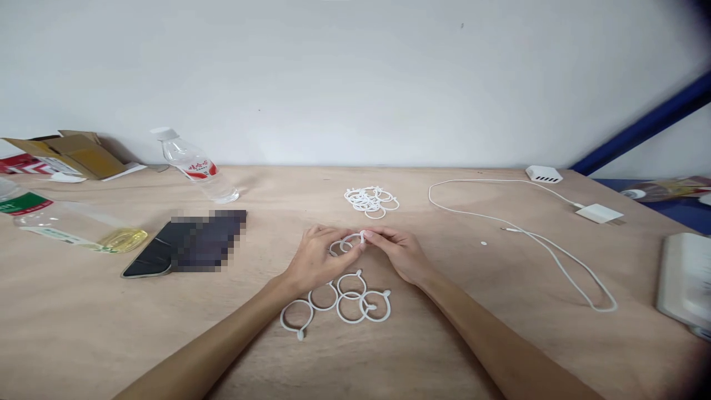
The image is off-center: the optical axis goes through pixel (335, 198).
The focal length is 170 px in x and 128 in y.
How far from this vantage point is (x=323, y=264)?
22.4 cm

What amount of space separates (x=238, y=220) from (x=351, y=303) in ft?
1.037

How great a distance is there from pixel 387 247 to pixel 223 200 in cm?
43.2

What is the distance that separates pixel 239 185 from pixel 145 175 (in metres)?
0.355

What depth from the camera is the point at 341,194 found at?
455mm

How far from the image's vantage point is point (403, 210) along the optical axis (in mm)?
401

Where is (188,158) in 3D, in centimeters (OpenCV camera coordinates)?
(-30.7, -11.1, 35.8)

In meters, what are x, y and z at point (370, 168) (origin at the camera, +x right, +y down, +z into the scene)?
(0.114, -0.132, 0.571)

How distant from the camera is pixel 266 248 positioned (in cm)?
32.8

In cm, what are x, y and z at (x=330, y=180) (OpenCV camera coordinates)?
(-1.9, -7.2, 51.1)

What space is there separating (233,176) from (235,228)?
26.3cm

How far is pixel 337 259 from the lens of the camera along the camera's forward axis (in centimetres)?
23.1

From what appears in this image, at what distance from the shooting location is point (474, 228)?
34.7cm

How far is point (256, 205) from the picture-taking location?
0.427m

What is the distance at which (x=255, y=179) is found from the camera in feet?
1.769

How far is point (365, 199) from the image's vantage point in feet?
1.344

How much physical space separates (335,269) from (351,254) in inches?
1.26
